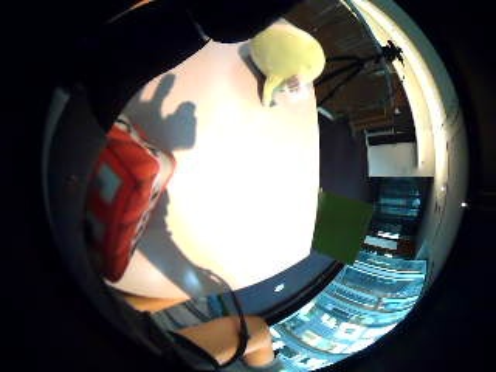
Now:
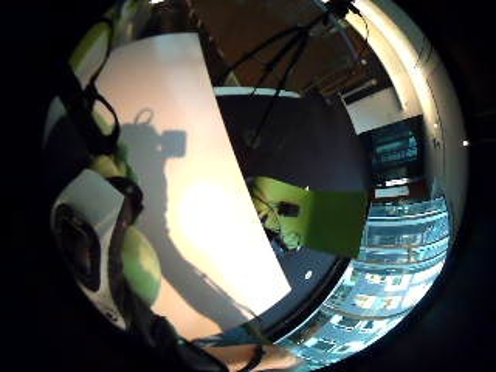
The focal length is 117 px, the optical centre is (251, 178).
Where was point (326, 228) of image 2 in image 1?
[329, 229]
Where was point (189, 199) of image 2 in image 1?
[292, 102]
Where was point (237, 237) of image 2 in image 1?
[307, 151]
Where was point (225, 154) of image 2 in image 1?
[311, 100]
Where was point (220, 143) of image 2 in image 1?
[309, 93]
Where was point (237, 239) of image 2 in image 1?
[306, 152]
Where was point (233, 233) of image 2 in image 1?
[305, 145]
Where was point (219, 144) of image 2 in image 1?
[309, 93]
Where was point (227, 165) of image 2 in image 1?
[311, 105]
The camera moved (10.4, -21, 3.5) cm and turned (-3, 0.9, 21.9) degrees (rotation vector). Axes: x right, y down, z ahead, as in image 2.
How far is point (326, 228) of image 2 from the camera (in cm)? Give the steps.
In image 1: (329, 229)
Lens distortion: too large to triangulate
Depth by eye ~ 58.3 cm
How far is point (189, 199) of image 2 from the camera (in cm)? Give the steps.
In image 1: (292, 102)
Lens distortion: too large to triangulate
Depth by eye ~ 15.6 cm
